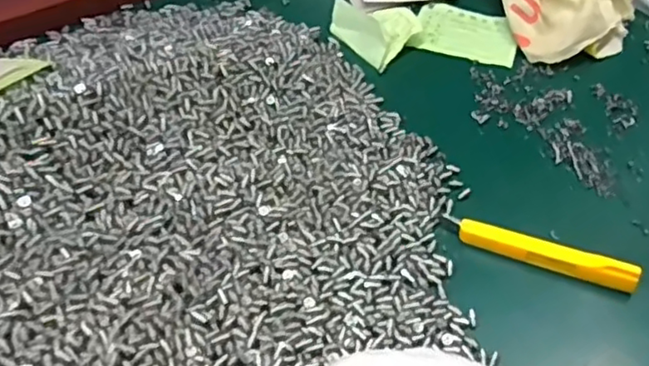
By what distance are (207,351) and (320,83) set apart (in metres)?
0.209

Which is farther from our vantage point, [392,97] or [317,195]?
[392,97]

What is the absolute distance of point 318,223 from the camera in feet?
1.390

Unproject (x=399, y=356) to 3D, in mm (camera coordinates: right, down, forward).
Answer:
(33, 73, 282)

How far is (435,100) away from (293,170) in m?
0.125

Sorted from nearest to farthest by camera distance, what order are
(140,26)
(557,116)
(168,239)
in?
(168,239), (557,116), (140,26)

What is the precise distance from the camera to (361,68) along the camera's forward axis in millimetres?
519

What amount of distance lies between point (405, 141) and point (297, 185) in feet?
0.275

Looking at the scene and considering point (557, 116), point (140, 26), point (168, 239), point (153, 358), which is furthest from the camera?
point (140, 26)

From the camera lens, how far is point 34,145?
0.460 m

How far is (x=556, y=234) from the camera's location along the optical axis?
40.8 cm

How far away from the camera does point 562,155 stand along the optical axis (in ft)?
1.462

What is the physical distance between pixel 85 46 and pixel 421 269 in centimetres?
31.9

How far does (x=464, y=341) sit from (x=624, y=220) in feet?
0.464

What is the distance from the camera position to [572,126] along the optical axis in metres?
0.457

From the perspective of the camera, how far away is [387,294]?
1.285 ft

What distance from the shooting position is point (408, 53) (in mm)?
529

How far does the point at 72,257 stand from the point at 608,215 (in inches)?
13.14

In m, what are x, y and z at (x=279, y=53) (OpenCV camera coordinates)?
(-0.033, -0.102, 0.517)

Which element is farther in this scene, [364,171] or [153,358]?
[364,171]

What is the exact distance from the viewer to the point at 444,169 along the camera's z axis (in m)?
0.446

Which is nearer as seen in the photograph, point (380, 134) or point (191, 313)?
point (191, 313)

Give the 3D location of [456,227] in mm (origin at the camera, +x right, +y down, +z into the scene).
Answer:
(86, 29, 412)
